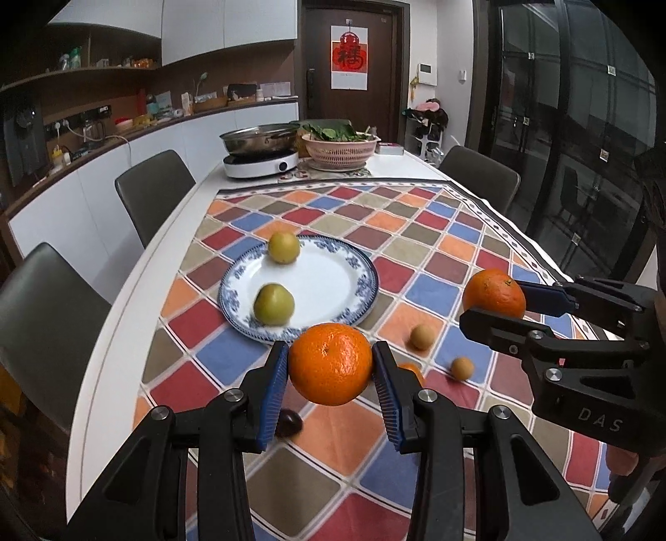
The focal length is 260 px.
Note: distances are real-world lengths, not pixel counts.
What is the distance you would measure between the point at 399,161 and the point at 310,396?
3.190ft

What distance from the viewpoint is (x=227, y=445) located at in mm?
53

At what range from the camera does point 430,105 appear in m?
1.651

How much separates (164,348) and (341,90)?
2364 mm

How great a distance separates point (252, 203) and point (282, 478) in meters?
0.549

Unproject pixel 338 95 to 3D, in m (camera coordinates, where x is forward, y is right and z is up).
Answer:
(1.816, 0.073, 1.658)

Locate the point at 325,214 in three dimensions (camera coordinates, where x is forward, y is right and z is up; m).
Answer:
(0.510, -0.010, 0.140)

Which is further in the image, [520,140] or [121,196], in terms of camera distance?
[520,140]

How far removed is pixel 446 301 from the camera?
0.324 m

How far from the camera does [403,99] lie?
1.746m

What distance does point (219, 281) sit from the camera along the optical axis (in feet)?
1.172

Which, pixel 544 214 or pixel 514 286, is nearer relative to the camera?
pixel 514 286

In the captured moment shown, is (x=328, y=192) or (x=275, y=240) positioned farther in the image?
(x=328, y=192)

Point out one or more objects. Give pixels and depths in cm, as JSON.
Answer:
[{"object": "checked multicolour tablecloth", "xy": [437, 250], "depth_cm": 41.8}, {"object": "steel pot", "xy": [260, 140], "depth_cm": 61.9}]

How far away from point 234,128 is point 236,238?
155.6 cm

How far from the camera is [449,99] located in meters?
1.534

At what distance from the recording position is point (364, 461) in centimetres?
18.0

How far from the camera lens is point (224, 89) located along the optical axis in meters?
1.458
